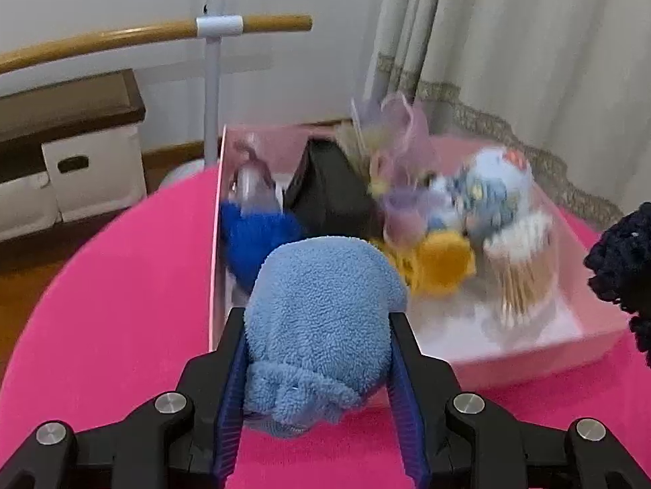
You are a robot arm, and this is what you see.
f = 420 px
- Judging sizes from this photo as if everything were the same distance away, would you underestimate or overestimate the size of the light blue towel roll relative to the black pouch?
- Overestimate.
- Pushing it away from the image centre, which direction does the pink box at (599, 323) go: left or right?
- Right.
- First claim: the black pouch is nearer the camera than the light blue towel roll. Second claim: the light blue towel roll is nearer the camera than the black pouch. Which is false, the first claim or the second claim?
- The first claim.
